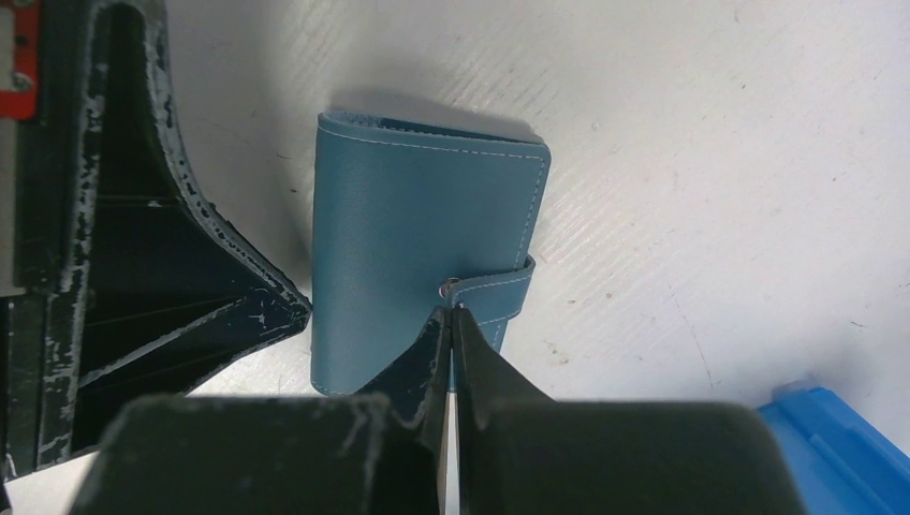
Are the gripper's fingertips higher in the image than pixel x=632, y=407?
yes
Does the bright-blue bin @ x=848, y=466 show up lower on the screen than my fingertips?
yes
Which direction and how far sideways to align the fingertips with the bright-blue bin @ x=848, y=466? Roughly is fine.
right 19cm
